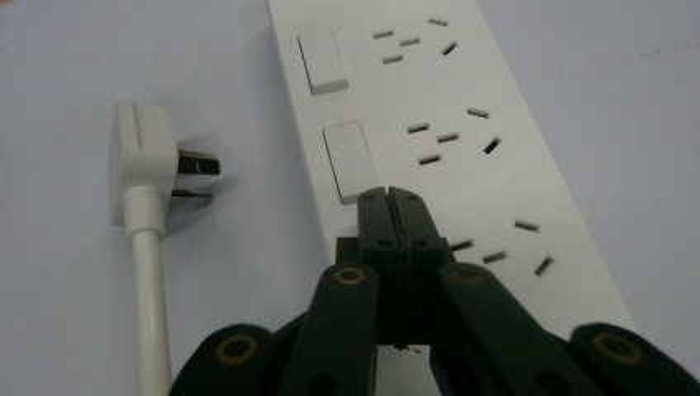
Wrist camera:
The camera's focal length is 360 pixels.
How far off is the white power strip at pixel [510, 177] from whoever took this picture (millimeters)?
123 millimeters
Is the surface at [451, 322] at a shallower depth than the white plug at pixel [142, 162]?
yes
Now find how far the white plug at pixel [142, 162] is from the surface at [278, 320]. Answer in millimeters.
71 millimeters
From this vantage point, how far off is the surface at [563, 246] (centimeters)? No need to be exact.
12 centimeters
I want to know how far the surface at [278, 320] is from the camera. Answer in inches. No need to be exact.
5 inches
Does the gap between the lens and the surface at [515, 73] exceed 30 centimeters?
no
